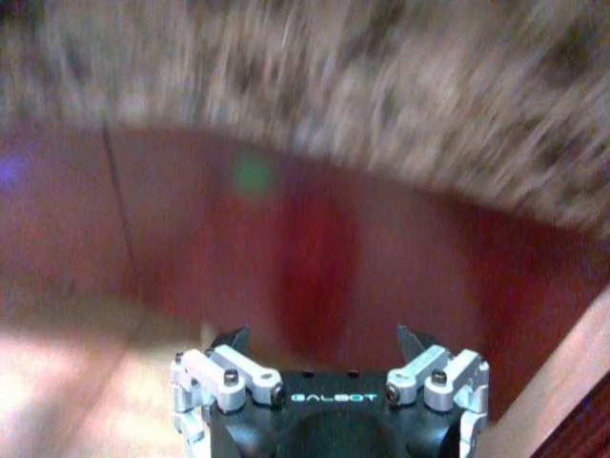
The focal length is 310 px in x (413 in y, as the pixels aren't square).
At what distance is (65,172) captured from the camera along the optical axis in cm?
55.0

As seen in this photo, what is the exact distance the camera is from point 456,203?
37.7 cm

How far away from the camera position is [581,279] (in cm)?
43.4

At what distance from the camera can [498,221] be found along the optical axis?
38.0cm

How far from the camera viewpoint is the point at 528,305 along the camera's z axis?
1.473ft

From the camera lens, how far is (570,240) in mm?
411
